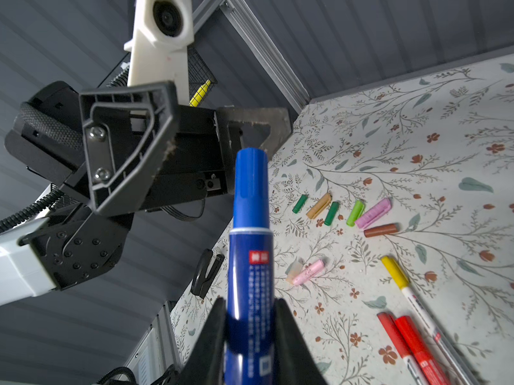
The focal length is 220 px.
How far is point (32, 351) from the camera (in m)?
0.50
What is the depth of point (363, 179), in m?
0.38
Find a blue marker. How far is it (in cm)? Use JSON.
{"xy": [249, 358], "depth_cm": 6.5}
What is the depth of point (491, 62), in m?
0.33
